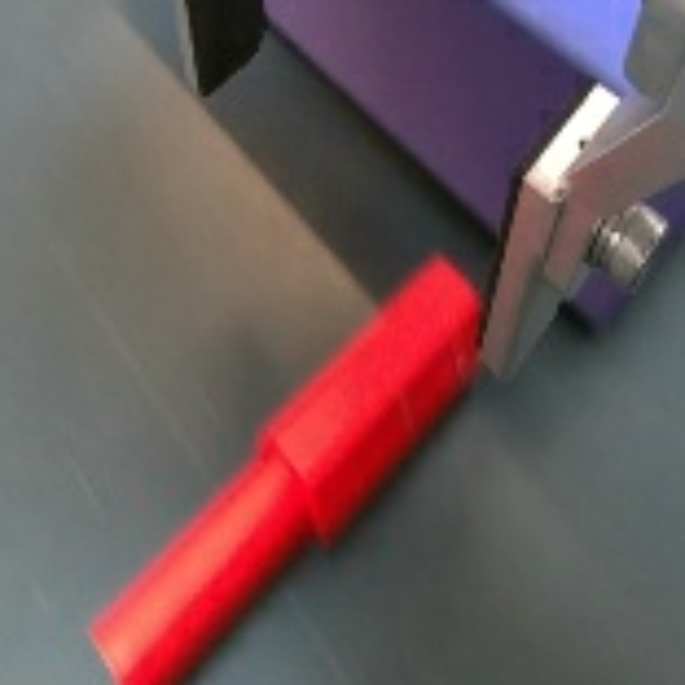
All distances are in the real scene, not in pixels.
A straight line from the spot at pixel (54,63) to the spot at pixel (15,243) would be 6cm long.
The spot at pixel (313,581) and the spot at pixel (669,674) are 8cm apart.
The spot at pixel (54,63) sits 23cm from the camera.
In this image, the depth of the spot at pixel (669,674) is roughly 15cm.
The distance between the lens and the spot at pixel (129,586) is 15cm.
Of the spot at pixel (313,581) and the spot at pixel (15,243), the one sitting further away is the spot at pixel (15,243).
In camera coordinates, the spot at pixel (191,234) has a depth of 19cm.
